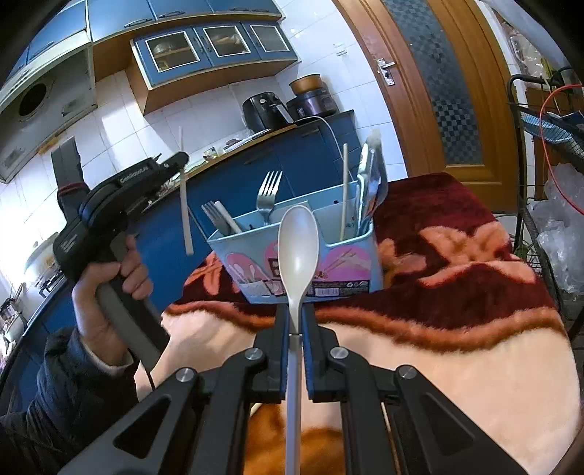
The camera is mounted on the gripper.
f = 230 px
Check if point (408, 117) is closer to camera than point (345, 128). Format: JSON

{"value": true}

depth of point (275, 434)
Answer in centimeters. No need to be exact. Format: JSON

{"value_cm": 14}

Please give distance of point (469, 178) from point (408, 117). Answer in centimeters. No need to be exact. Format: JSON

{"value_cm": 51}

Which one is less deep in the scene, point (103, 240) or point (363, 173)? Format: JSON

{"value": "point (103, 240)"}

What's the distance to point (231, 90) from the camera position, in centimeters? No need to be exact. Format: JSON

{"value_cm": 121}

